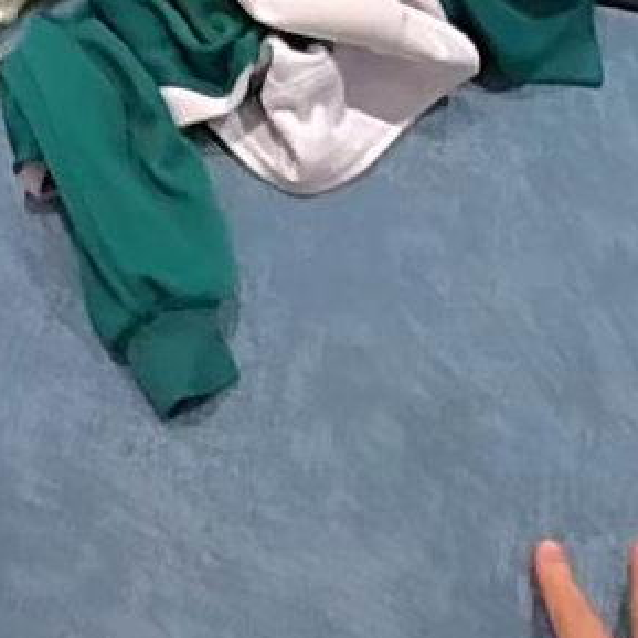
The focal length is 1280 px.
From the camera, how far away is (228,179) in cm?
69.1

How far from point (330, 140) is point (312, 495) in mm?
197

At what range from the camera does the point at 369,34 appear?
68.6 cm

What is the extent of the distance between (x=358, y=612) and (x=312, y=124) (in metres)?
0.259

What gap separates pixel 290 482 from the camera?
0.631 m

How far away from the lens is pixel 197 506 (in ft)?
2.045

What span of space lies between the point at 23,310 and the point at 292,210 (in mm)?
154

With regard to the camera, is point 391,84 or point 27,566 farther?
point 391,84

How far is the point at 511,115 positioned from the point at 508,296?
0.412 ft

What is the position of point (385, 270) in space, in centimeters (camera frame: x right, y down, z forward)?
(3.5, -2.6, 68.4)

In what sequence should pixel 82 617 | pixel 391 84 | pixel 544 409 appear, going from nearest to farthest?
pixel 82 617, pixel 544 409, pixel 391 84

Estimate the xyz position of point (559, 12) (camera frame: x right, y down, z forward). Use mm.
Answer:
(135, -174, 727)

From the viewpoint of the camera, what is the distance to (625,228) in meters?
0.717

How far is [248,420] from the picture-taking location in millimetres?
641

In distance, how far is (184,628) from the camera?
1.980 feet

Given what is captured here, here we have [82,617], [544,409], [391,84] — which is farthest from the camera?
[391,84]

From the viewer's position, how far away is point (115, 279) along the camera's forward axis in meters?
0.634

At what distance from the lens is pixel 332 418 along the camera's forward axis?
0.647m

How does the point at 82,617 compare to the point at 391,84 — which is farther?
the point at 391,84

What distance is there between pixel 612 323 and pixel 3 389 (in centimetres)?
32.5

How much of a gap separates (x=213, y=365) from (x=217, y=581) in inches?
4.17

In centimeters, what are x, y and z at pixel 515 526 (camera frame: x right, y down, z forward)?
(9.6, 10.1, 64.2)
